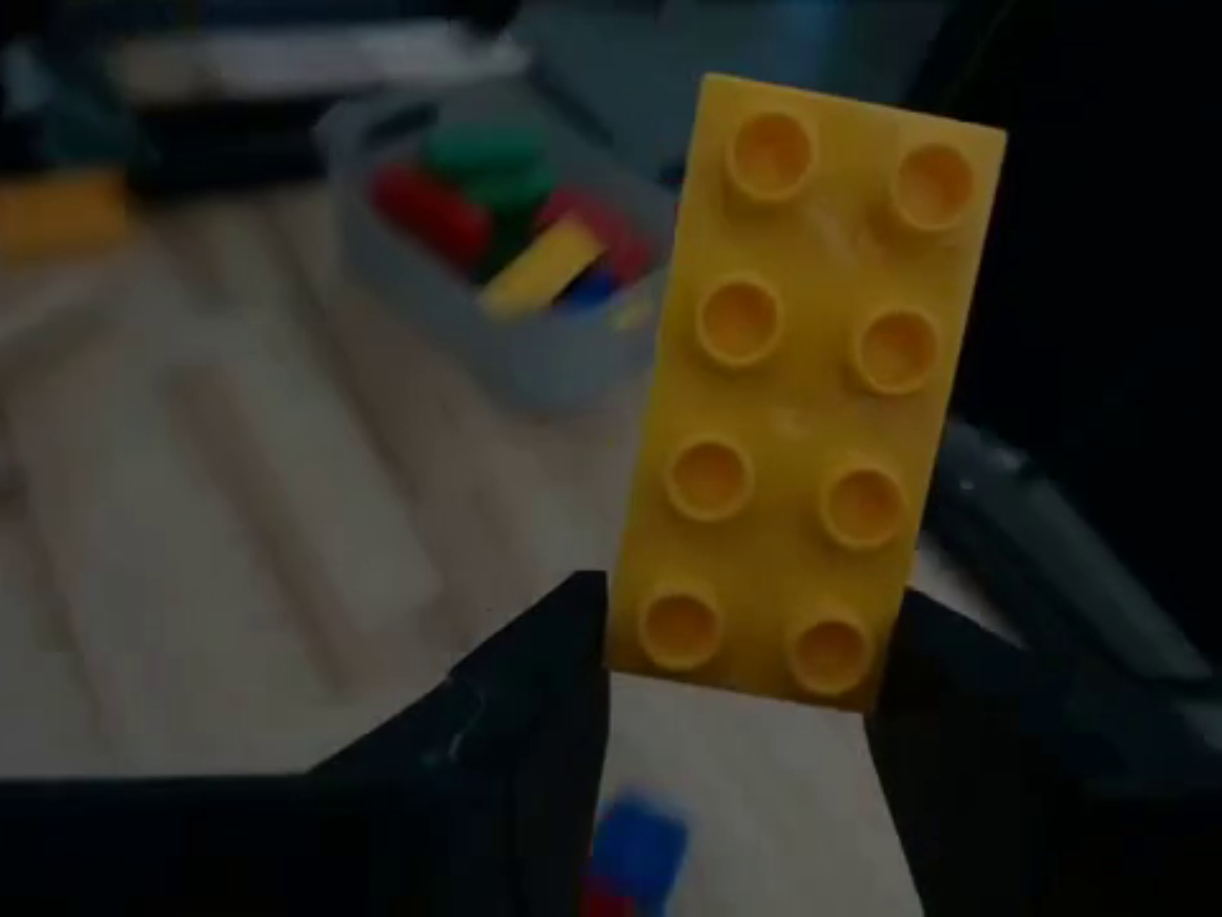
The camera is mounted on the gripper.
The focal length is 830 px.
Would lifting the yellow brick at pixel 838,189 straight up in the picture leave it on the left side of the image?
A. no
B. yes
A. no
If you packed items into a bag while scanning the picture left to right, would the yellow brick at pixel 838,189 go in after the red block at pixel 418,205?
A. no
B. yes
B. yes
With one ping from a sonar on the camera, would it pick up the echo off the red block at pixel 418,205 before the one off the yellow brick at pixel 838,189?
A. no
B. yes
A. no
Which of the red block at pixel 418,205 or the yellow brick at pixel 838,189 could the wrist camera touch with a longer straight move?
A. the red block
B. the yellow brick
A. the red block
